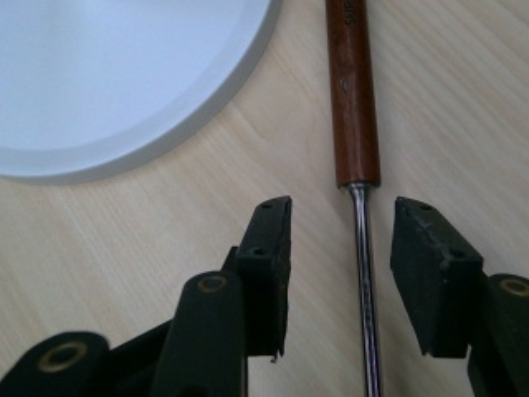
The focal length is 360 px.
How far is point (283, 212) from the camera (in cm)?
9.4
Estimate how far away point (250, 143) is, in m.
0.16
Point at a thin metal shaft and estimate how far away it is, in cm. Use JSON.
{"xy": [357, 187], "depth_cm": 13.7}
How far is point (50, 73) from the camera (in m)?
0.16
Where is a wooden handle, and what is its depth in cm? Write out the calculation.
Location: (357, 161)
Edges: (332, 94), (373, 91)
Apparent size = √((373 − 332)² + (94 − 91)²) = 41 px
Real size ≈ 1.7 cm
Distance from the camera = focal length × real size / apparent size = 360 × 1.7 / 41 = 14.9 cm
